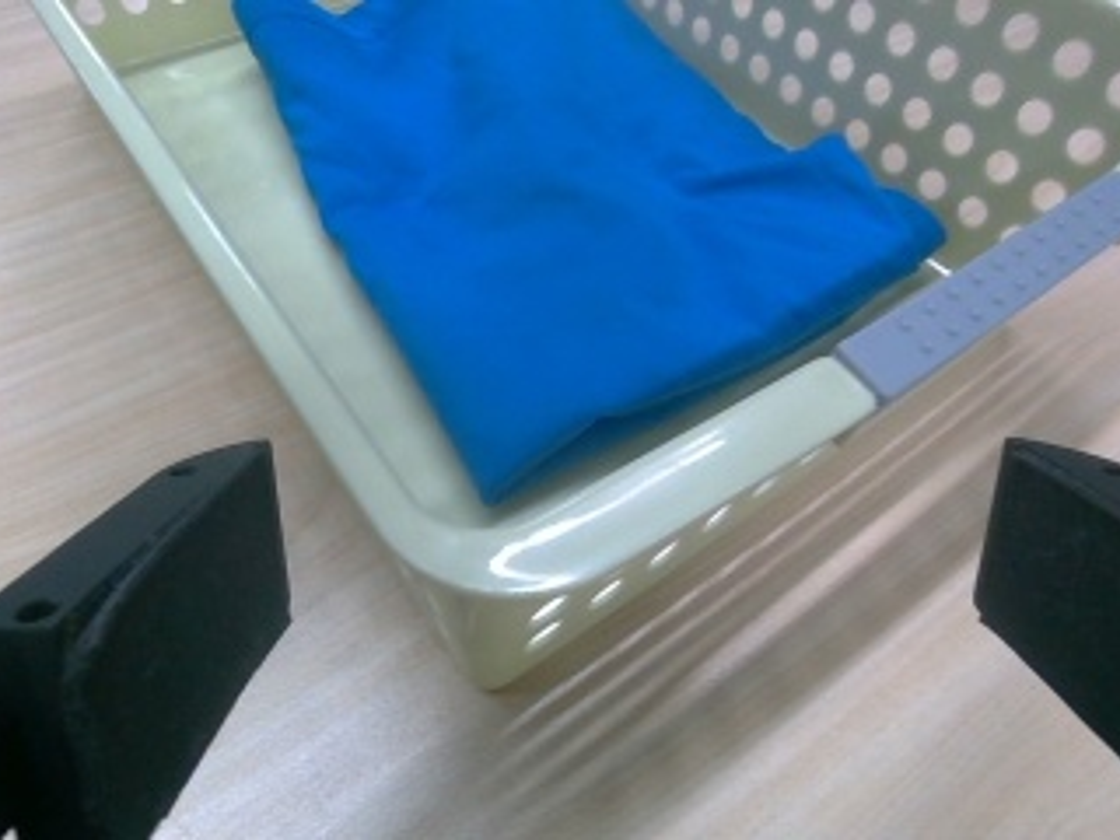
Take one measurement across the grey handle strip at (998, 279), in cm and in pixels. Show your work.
True span ~ 1.0 cm
Edges: (983, 256), (1018, 309)
Span in pixels = sqrt((1018 - 983)**2 + (309 - 256)**2) = 64 px
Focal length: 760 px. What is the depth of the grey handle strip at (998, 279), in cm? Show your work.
Depth = focal length * true span / span in pixels = 760 * 1.0 / 64 = 11.9 cm
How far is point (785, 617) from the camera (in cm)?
17.3
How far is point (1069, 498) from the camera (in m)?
0.077
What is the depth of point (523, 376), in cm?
18.4
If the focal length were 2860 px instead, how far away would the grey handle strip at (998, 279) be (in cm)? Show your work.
Depth = focal length * true span / span in pixels = 2860 * 1.0 / 64 = 44.7 cm
